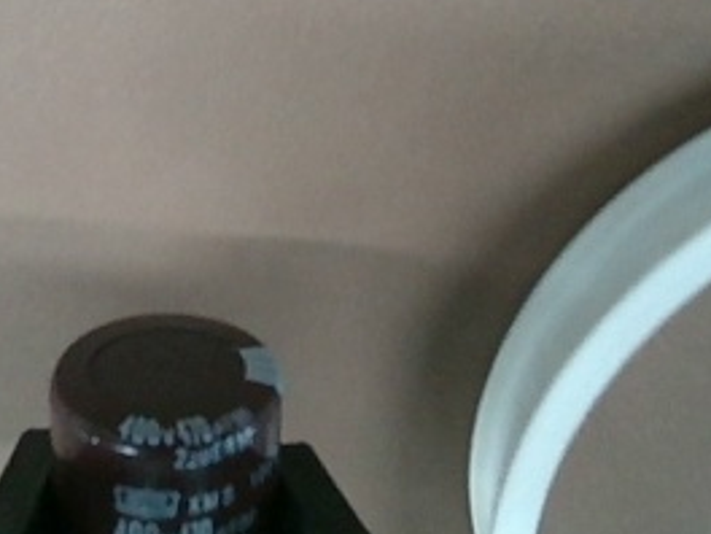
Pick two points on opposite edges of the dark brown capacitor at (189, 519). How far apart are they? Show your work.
Real size ≈ 2.7 cm
Endpoints: (63, 519), (273, 519)
Apparent size = 273 - 63 = 210 px
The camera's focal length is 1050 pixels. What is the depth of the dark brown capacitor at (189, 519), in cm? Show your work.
Distance from the camera = focal length * real size / apparent size = 1050 * 2.7 / 210 = 13.5 cm
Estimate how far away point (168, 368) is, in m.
0.135
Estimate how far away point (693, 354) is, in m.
0.180
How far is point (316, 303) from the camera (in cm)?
18.1
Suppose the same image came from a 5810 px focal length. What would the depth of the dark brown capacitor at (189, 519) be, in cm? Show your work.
Distance from the camera = focal length * real size / apparent size = 5810 * 2.7 / 210 = 74.7 cm
